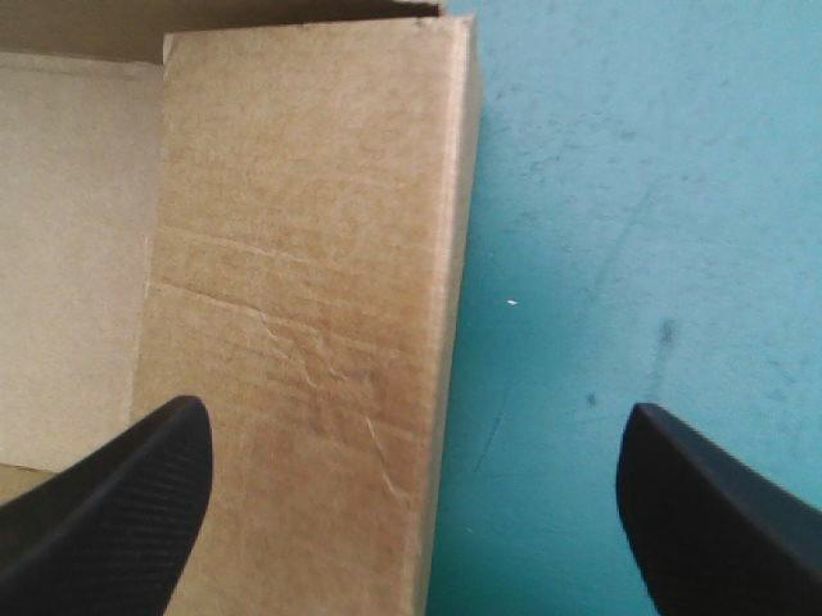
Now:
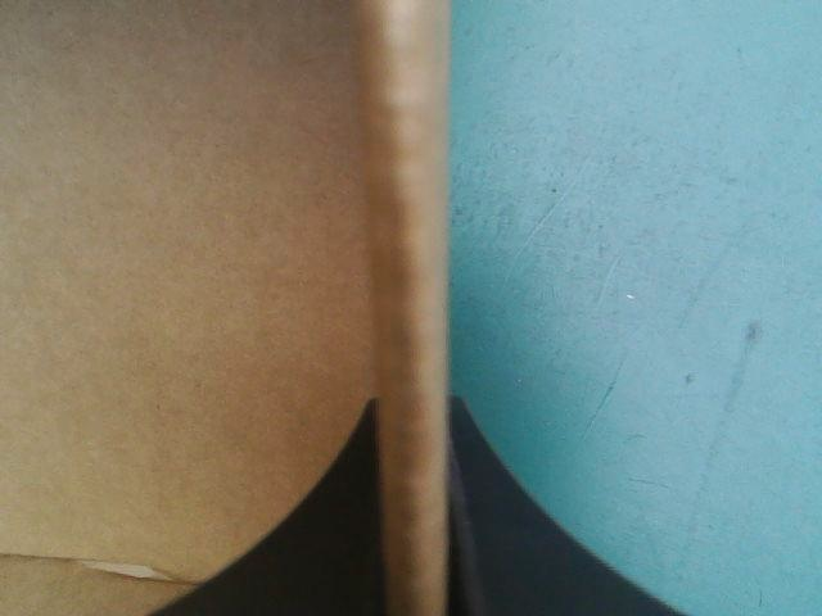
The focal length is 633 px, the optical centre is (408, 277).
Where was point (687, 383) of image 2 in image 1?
[591, 405]
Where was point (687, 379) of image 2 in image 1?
[590, 399]
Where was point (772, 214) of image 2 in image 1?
[684, 176]
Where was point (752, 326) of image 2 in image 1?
[666, 326]
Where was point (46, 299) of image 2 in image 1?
out of view
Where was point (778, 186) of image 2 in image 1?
[690, 136]
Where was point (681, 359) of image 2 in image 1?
[581, 377]
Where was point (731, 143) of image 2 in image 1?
[625, 81]
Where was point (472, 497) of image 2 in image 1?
on the gripper
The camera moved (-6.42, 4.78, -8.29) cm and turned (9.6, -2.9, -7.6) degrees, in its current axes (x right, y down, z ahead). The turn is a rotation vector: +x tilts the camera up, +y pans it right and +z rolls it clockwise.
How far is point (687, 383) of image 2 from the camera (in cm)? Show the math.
Same point in image 1: (591, 405)
Lens distortion: small
Without the rotation = (591, 405) rotated by (-9.6, 2.9, 7.6) degrees = (610, 551)
Disparity in y = 551 - 383 = 168 px
Pixels from centre = 551 - 277 = 274 px
Depth = (focal length · move down - pixels from centre · move ahead) / disparity = (633 · 4.78 - 274 · (-8.29)) / 168 = (3025.74 - (-2271.46)) / 168 = 5297.2 / 168 = 31.5 cm
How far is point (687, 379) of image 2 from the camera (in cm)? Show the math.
Same point in image 1: (590, 399)
Lens distortion: small
Without the rotation = (590, 399) rotated by (-9.6, 2.9, 7.6) degrees = (609, 544)
Disparity in y = 544 - 379 = 165 px
Pixels from centre = 544 - 277 = 267 px
Depth = (focal length · move down - pixels from centre · move ahead) / disparity = (633 · 4.78 - 267 · (-8.29)) / 165 = (3025.74 - (-2213.43)) / 165 = 5239.17 / 165 = 31.8 cm
